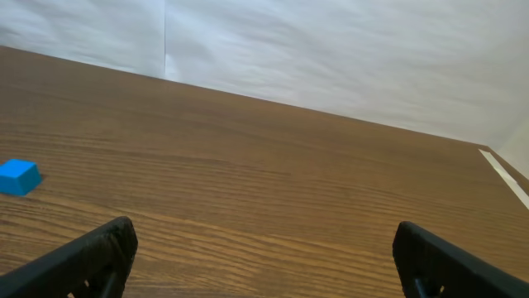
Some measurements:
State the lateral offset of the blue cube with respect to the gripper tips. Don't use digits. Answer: twenty-six centimetres to the left
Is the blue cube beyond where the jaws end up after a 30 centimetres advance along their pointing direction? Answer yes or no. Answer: no
